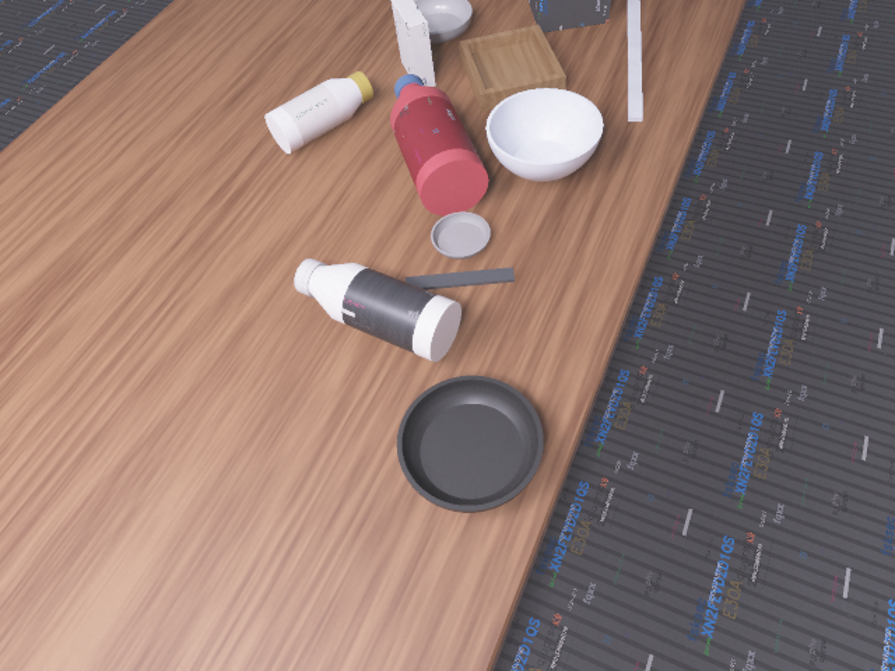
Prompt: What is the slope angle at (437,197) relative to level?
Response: 90 degrees

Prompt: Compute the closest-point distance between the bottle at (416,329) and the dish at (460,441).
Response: 2.1 cm

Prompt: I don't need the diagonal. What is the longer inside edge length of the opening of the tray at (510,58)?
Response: 8.4 cm

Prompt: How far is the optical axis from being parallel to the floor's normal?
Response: 34 degrees

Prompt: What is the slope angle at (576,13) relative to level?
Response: 90 degrees

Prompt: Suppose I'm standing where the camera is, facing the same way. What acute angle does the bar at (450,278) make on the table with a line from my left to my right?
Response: 2 degrees

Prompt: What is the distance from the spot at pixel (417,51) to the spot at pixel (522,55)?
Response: 12.2 cm

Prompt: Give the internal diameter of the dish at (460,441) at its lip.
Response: 9.5 cm

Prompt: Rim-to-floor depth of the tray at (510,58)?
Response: 1.3 cm

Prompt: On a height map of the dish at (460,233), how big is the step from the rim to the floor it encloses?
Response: 0.8 cm

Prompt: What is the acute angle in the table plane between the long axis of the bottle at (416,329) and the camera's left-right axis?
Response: 29 degrees

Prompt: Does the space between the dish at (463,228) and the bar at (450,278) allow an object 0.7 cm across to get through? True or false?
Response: true

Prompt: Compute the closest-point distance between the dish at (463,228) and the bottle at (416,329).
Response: 5.5 cm

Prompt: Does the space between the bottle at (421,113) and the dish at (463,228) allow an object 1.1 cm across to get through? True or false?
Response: false

